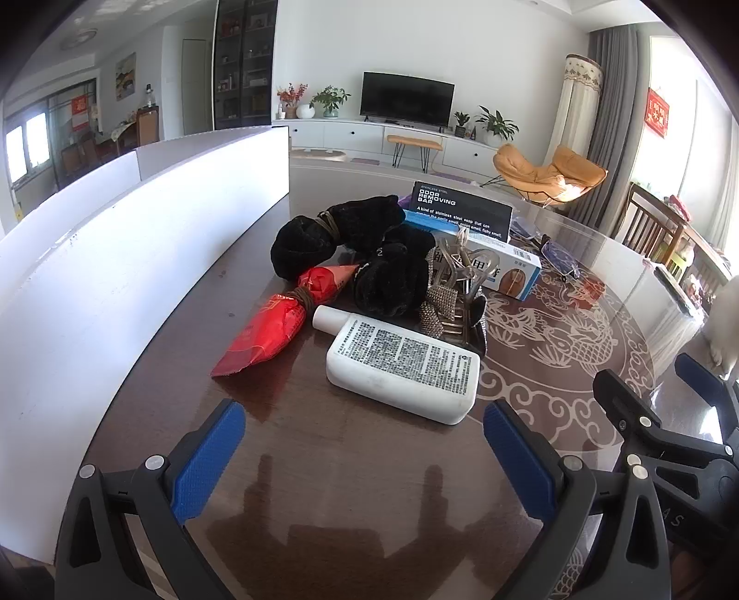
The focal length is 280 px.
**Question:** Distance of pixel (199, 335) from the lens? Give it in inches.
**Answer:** 6.9

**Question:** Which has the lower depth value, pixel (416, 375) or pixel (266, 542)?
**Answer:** pixel (266, 542)

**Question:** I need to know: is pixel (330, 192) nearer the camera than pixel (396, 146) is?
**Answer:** Yes.

